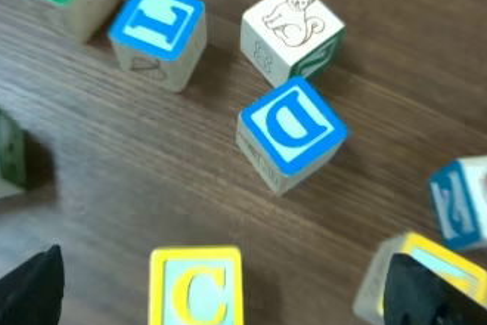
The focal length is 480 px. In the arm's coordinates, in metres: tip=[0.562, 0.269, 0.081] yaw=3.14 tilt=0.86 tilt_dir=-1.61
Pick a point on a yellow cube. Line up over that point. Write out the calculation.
Yellow cube: at (197, 322)
Where the gripper would land: (216, 292)
Offset right in the picture: about -0.006 m
Offset up in the picture: about -0.008 m
Picture right, in the arm's axes = (cos(yaw), sin(yaw)) = (cos(3.14), sin(3.14)) = (-1.000, 0.002)
Picture up, in the arm's axes = (-sin(yaw), cos(yaw)) = (-0.002, -1.000)
Move = offset right * picture right + offset up * picture up = -0.006 * (-1.000, 0.002) + (-0.008) * (-0.002, -1.000) = (0.006, 0.008) m
Goal = tip + move = (0.562, 0.269) + (0.006, 0.008) = (0.568, 0.277) m
Distance to move = sqrt(0.006^2 + 0.008^2) = 0.010 m
Lined up before the move (within 0.02 m)? 0.010 < 0.02, so yes
